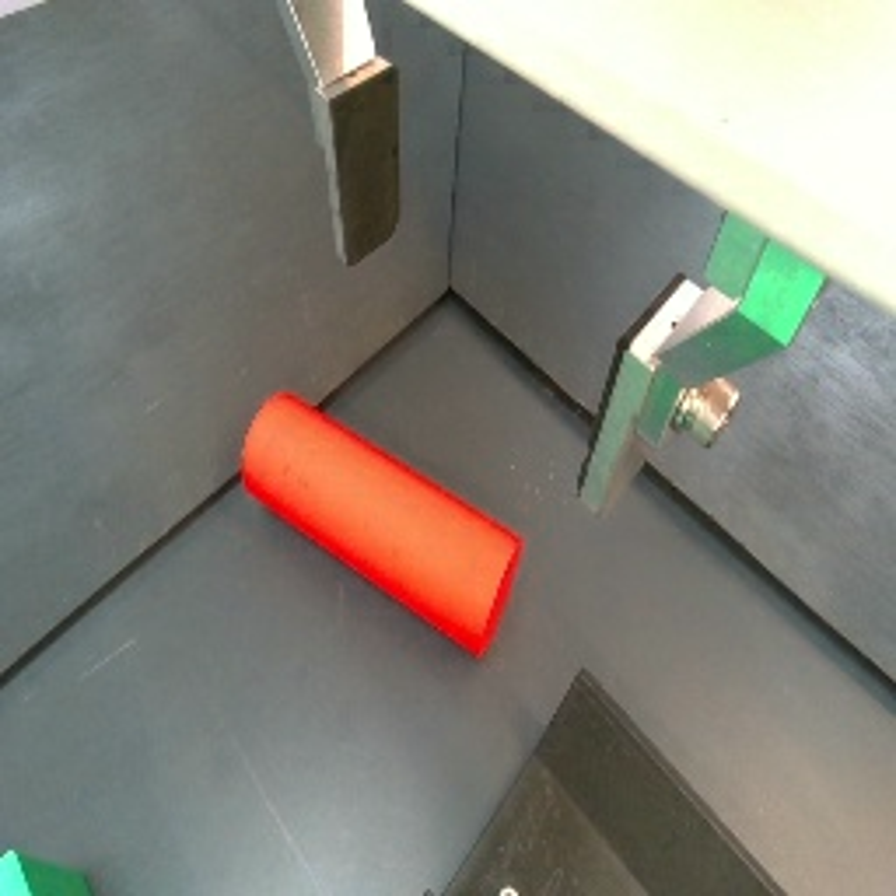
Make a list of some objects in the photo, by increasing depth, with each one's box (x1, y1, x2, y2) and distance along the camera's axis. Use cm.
green block: [662, 214, 826, 385]; 9.0 cm
red cylinder: [242, 392, 522, 658]; 26.4 cm

